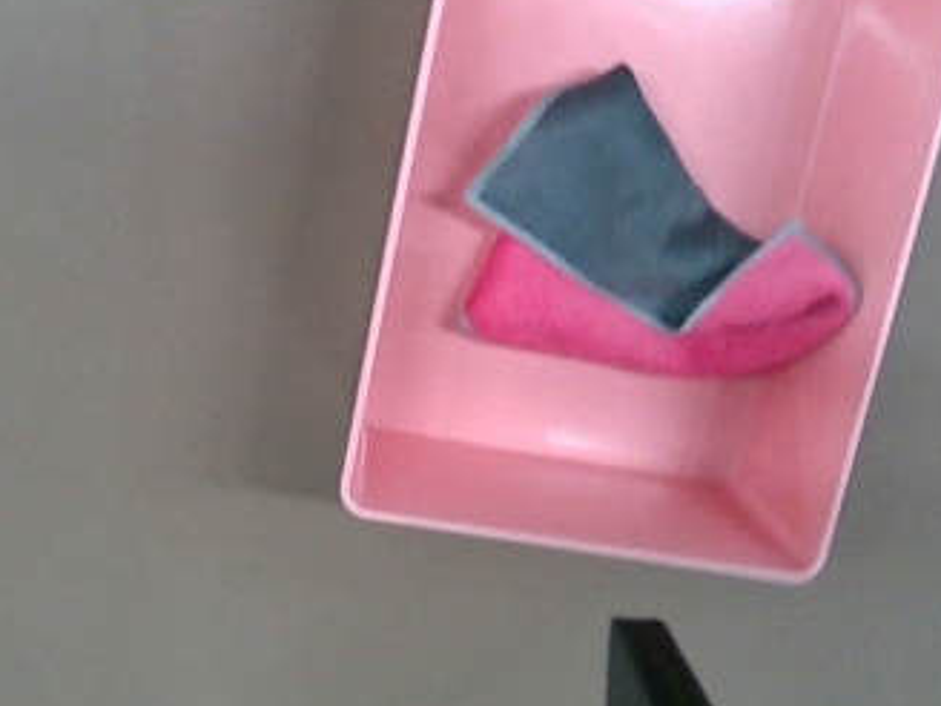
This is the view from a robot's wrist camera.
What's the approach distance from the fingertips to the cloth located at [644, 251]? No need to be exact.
Estimated 418 millimeters.
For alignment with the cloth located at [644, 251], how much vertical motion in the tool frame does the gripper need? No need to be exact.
Around 6 millimeters up, I think.
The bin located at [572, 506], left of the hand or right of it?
Confirmed: right.
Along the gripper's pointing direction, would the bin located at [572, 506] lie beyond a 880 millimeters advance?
No
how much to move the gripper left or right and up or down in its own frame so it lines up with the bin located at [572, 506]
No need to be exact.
Move the gripper 119 millimeters right and 122 millimeters down.
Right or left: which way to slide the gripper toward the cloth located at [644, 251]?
Right, judging by the image.
